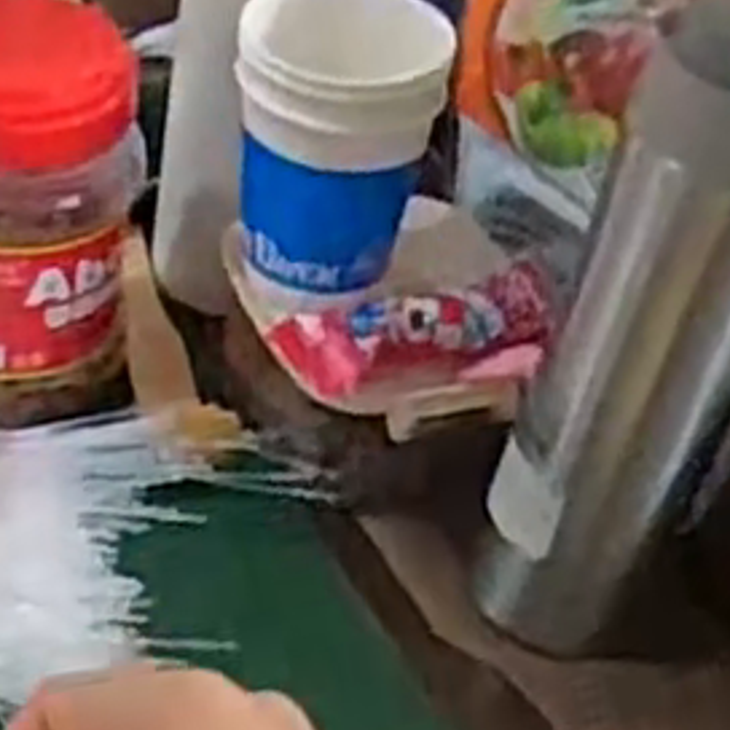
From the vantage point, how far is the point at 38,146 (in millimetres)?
594

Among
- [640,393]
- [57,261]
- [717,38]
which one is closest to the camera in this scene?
[717,38]

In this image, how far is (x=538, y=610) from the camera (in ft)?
1.906

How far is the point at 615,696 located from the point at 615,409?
9.8 cm

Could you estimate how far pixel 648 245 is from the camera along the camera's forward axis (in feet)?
1.726

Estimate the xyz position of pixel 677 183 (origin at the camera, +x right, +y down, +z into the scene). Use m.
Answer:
(0.091, -0.053, 0.515)

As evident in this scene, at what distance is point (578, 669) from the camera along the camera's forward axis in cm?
58.2

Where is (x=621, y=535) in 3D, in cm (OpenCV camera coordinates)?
(8.4, 5.6, 57.2)

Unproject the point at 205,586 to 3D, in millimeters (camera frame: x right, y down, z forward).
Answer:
(-52, 72, 550)

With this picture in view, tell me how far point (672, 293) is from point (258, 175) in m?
0.156

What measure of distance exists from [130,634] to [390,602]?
10.5cm

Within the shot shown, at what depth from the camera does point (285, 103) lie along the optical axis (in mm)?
584

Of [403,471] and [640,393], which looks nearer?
[640,393]

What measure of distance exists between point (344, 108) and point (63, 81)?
10.0 centimetres

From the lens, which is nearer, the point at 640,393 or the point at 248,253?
the point at 640,393

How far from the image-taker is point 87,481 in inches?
22.34

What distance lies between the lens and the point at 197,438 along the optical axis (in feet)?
1.955

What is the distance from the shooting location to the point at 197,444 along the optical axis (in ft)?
1.951

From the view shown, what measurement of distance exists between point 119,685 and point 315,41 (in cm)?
25.9

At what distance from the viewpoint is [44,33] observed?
1.934ft

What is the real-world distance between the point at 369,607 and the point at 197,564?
0.066 m

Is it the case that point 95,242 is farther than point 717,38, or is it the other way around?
point 95,242

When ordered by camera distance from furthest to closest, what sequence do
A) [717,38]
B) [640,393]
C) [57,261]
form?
[57,261], [640,393], [717,38]
